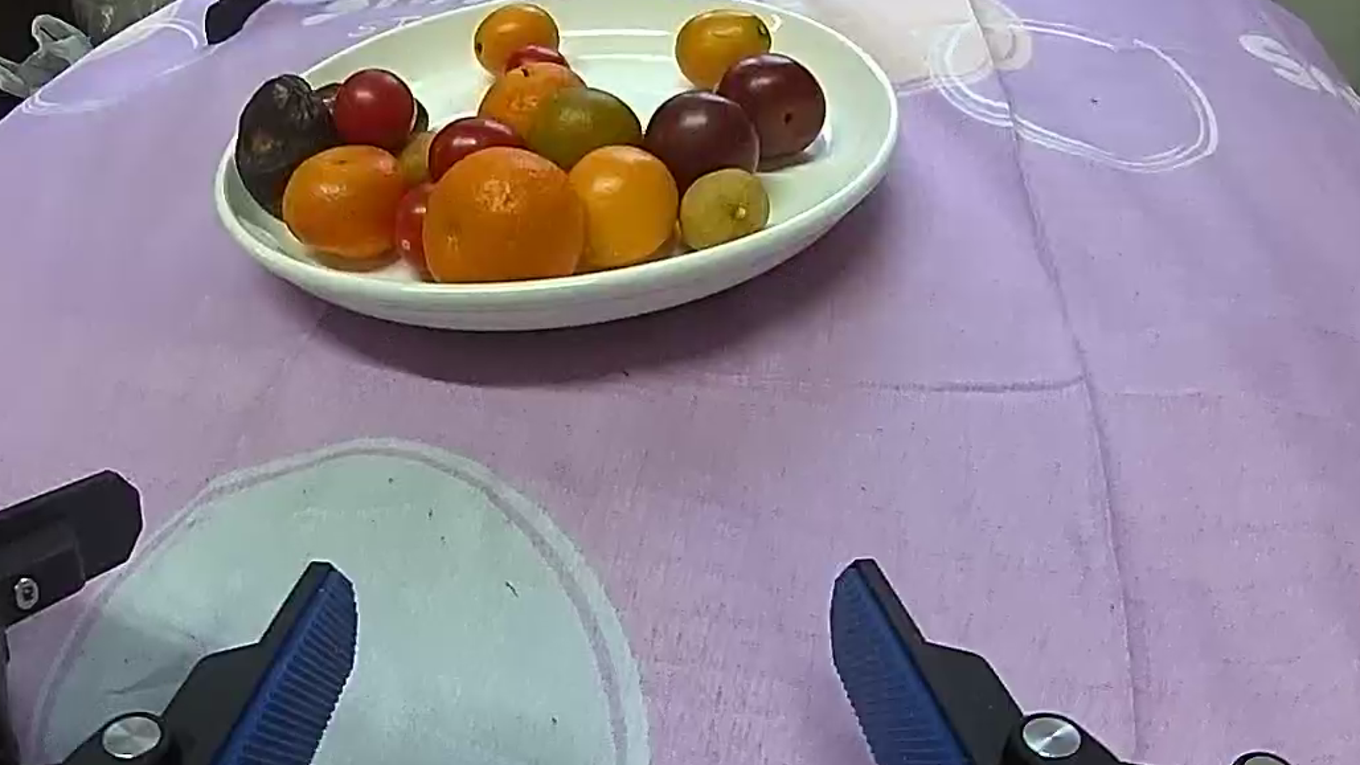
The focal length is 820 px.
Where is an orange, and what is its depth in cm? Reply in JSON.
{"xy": [507, 217], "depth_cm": 20.8}
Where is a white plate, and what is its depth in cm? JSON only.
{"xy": [617, 32], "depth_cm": 37.6}
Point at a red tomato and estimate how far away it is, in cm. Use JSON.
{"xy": [375, 109], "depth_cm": 26.8}
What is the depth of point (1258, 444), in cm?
17.6
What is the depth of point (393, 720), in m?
0.162
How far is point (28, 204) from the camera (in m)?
0.364
